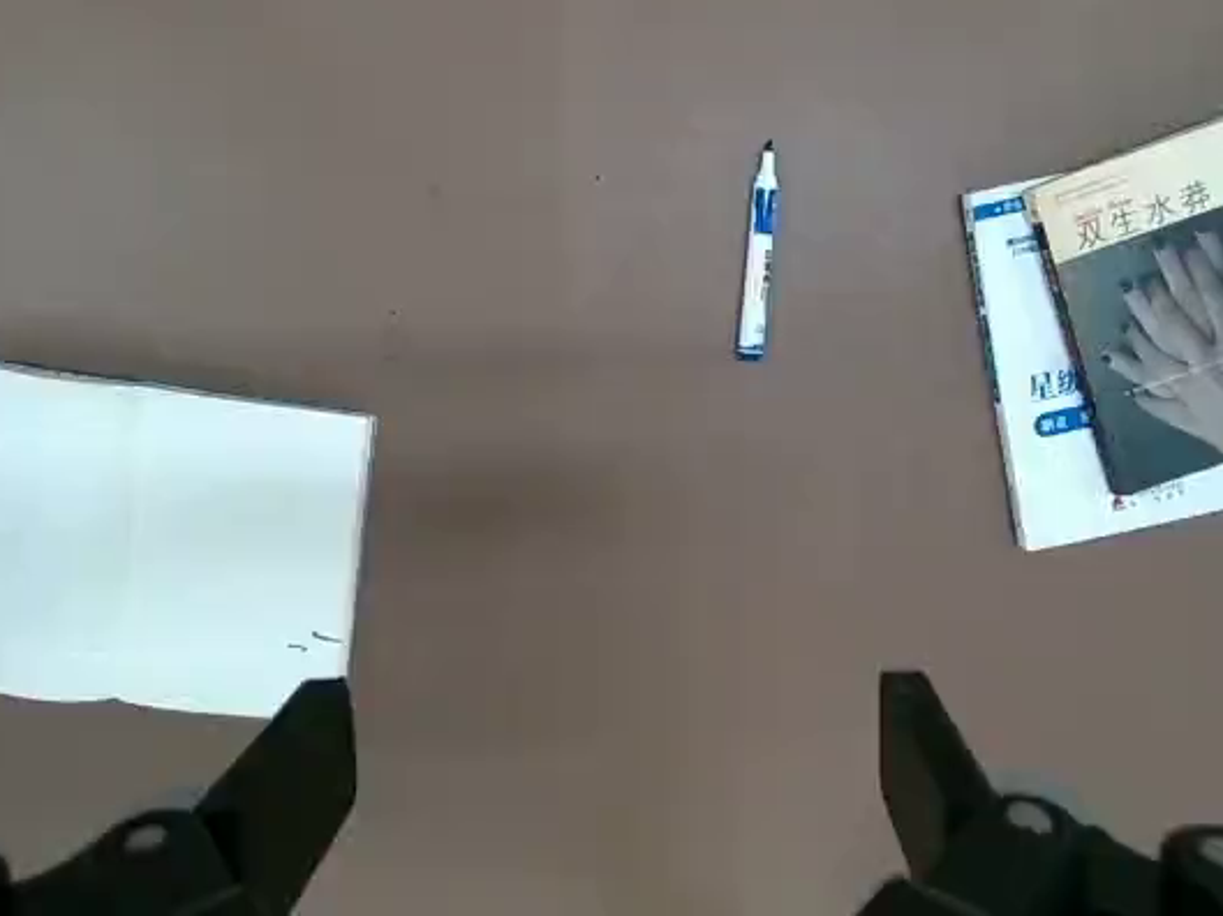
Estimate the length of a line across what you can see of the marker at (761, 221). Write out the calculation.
True size ≈ 13.7 cm
Edges: (749, 360), (769, 141)
Size in pixels = √((769 - 749)² + (360 - 141)²) = 220 px
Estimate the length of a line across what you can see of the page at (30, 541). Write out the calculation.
True size ≈ 21.2 cm
Edges: (30, 373), (30, 695)
Size in pixels = 695 - 373 = 322 px
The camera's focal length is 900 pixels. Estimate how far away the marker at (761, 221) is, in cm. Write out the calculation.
Distance = focal length · true size / size in pixels = 900 · 13.7 / 220 = 56.0 cm
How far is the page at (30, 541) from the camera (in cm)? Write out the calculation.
Distance = focal length · true size / size in pixels = 900 · 21.2 / 322 = 59.3 cm
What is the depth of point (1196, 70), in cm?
56.6
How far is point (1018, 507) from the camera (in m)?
0.590
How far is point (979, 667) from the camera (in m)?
0.609
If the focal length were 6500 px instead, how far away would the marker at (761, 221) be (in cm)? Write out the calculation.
Distance = focal length · true size / size in pixels = 6500 · 13.7 / 220 = 404.8 cm
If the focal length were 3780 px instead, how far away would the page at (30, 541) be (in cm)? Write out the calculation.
Distance = focal length · true size / size in pixels = 3780 · 21.2 / 322 = 248.9 cm
